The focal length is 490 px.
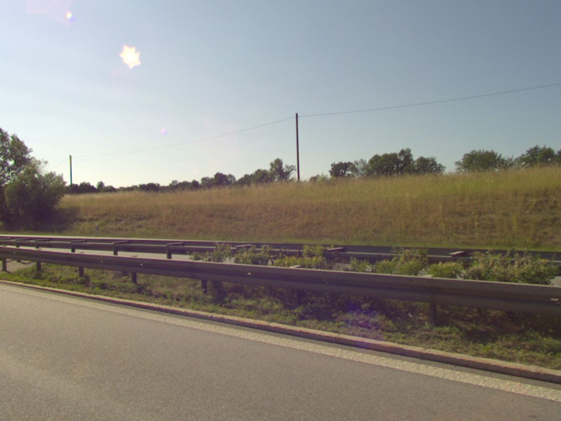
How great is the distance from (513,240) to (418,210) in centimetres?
555

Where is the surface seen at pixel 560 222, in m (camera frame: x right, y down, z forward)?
(11.98, 0.49, 22.70)

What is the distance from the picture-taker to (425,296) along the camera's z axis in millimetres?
5913

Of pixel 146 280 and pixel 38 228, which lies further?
pixel 38 228

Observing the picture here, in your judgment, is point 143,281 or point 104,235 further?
point 104,235

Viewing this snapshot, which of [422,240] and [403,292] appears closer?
[403,292]

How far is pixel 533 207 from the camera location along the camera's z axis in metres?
24.2

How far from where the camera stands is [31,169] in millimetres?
49162

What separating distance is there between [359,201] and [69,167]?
154 feet

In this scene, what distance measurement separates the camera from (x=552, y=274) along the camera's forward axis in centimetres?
559

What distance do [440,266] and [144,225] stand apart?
114ft

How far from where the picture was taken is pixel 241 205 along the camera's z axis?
36269mm

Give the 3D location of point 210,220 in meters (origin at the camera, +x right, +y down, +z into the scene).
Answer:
(-5.18, 0.71, 35.76)

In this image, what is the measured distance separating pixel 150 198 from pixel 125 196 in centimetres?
474

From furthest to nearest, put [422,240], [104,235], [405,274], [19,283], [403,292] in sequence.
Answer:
[104,235]
[422,240]
[19,283]
[405,274]
[403,292]

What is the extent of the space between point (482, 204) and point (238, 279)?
21153 mm

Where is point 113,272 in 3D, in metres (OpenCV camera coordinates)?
(-3.31, 1.20, 9.47)

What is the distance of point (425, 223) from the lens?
2594 centimetres

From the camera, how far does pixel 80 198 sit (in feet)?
191

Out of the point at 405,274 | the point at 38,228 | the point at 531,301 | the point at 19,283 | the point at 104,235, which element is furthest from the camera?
the point at 38,228

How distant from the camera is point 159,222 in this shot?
38.6 meters

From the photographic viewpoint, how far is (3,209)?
54.1m

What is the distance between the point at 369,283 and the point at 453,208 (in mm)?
21397
